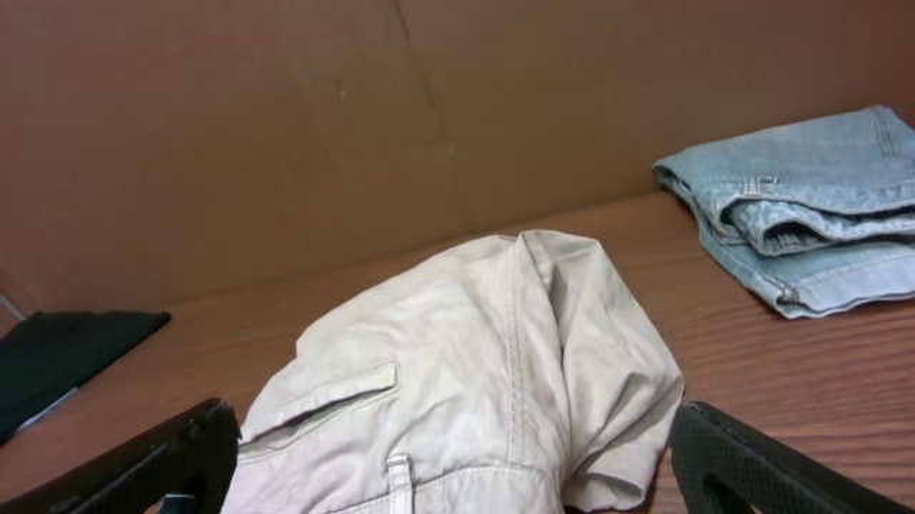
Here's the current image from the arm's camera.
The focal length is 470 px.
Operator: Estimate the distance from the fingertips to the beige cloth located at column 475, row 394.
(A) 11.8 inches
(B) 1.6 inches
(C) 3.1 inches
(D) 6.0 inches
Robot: D
